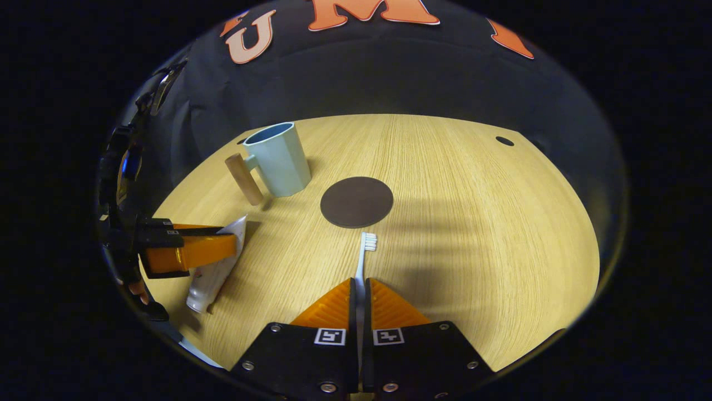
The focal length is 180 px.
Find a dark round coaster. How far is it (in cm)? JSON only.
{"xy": [357, 199], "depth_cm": 21.1}
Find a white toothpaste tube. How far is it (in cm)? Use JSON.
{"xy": [216, 270], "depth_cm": 13.0}
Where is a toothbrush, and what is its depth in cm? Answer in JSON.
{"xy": [369, 240], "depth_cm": 16.7}
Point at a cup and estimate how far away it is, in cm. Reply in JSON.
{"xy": [273, 145], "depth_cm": 16.8}
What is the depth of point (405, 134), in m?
0.34
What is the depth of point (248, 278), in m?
0.15
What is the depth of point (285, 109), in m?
0.51
